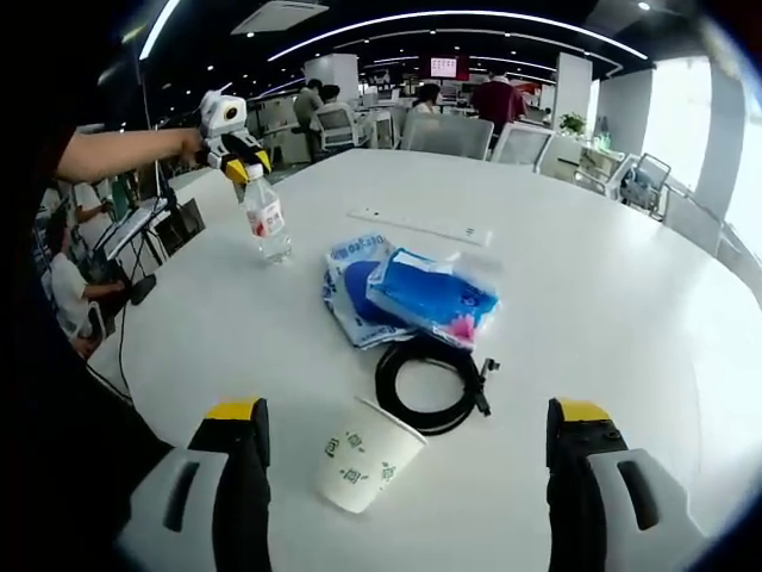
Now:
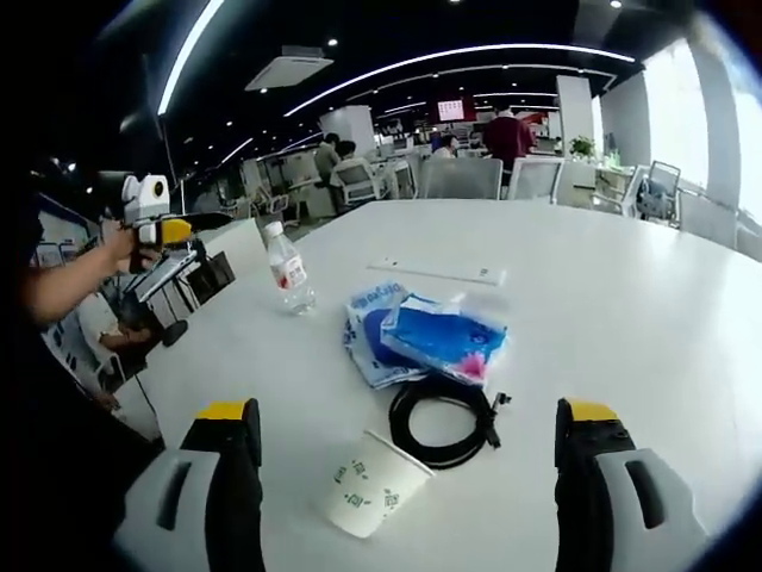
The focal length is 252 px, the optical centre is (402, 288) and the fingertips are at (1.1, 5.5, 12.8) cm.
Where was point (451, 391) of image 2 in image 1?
[439, 353]
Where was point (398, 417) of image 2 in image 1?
[384, 380]
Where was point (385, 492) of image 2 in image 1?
[382, 466]
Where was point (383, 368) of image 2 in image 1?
[367, 326]
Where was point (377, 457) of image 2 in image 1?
[372, 428]
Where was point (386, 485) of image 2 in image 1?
[383, 458]
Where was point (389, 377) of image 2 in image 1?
[375, 336]
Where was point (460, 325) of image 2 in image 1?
[452, 286]
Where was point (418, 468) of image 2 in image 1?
[412, 437]
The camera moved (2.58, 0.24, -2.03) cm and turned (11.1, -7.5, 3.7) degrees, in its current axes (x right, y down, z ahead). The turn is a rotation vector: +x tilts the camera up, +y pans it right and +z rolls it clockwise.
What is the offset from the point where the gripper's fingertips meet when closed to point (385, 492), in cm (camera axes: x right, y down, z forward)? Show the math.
Match in image 1: (382, 466)
Lens distortion: too large to triangulate
Depth by eye ≈ 14.1 cm
Right of the camera ≈ -1.3 cm
Down from the camera ≈ 15.1 cm
Offset = (right, down, depth) - fingertips = (-1.3, 15.1, 14.1) - (1.1, 5.5, 12.8) = (-2.4, 9.6, 1.3) cm
Is that point where the fingertips would close? no
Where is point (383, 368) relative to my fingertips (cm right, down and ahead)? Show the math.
Match in image 1: (367, 326)
Lens distortion: small
Corrected for the turn = (367, 326) rotated by (-11.1, 7.5, -3.7) degrees = (404, 379)
Shift in x = 404 - 383 = 21 px
Pixels from centre = 404 - 402 = 2 px
Depth = (focal length · move right - pixels from centre · move ahead) / shift = (252 · 2.58 - 2 · (-2.03)) / 21 = (650.16 - (-4.06)) / 21 = 654.22 / 21 = 31.2 cm
Right of the camera ≈ -2.4 cm
Down from the camera ≈ 10.2 cm
Offset = (right, down, depth) - fingertips = (-2.4, 10.2, 31.2) - (1.1, 5.5, 12.8) = (-3.5, 4.7, 18.4) cm
Is that point where the fingertips would close? no
